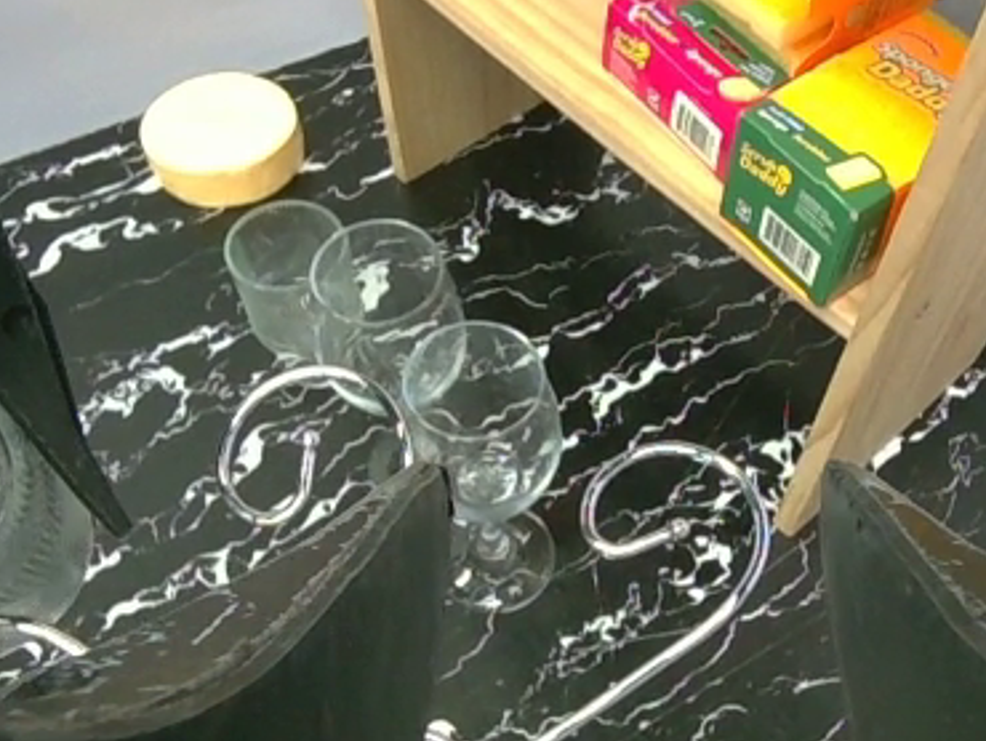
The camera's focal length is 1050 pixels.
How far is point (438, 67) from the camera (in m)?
0.722
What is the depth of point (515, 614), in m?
0.606
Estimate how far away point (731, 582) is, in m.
0.627
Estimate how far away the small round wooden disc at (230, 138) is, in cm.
72.3
